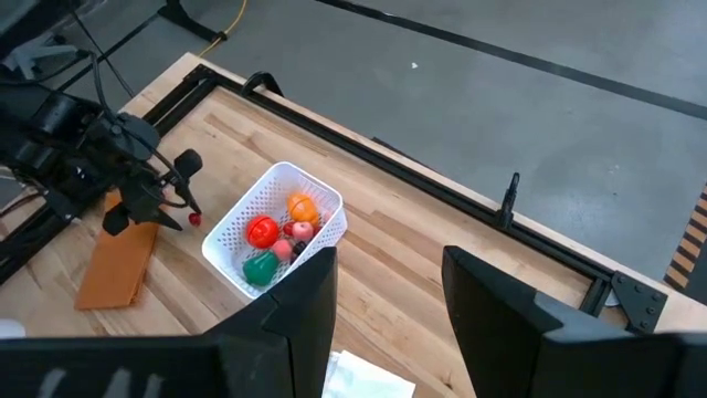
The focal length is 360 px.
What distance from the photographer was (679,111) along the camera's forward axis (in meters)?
1.601

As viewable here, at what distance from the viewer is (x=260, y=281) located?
0.555 m

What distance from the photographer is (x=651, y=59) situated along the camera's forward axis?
69.65 inches

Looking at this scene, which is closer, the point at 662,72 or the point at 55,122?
the point at 55,122

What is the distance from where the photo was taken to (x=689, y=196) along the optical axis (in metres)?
1.411

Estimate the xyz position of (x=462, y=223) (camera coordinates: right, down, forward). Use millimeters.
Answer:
(162, 37, 573)

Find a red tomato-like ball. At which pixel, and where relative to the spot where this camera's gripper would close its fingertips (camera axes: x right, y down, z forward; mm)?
(261, 231), offset (-171, 32, 468)

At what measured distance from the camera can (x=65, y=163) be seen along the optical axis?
0.694 meters

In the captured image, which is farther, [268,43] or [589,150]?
[268,43]

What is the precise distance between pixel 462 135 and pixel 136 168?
58.17 inches

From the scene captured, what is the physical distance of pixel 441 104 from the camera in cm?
185.0

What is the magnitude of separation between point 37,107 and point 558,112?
187.6 centimetres

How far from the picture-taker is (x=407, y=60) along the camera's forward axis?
204.5cm

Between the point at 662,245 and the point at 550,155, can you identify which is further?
the point at 550,155

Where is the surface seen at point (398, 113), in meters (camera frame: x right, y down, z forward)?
(0.194, -0.453, 1.868)

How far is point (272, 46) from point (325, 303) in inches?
99.20

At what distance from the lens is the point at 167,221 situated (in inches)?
23.87

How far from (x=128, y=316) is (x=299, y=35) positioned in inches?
84.45
